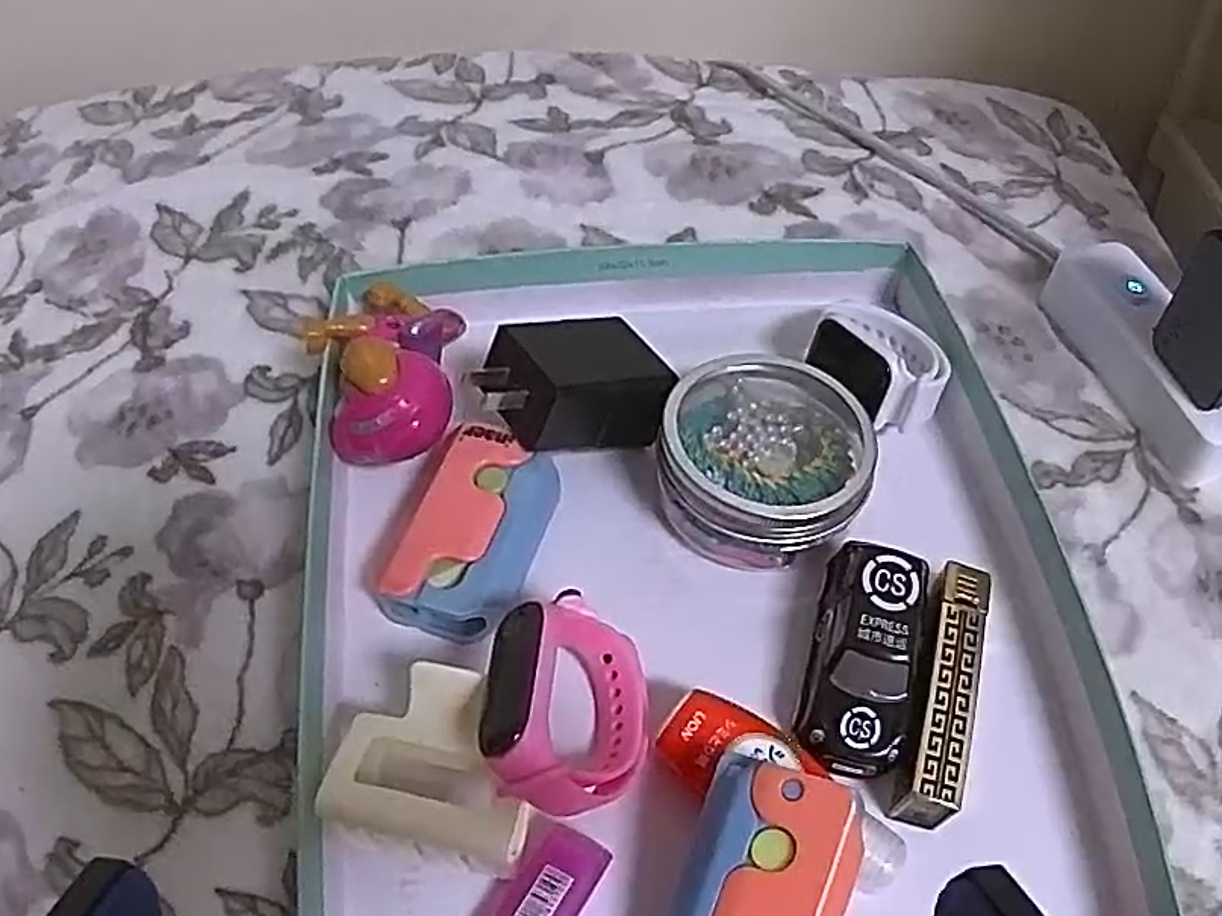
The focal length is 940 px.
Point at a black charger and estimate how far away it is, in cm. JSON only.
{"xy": [577, 385], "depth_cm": 27.9}
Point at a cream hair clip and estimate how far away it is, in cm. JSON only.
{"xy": [411, 778], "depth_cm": 23.5}
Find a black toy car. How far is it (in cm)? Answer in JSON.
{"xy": [872, 680], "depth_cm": 24.7}
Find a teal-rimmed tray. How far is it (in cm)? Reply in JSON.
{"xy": [1100, 680], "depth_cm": 24.1}
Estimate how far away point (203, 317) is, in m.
0.374
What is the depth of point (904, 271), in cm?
34.5
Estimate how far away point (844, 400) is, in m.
0.288
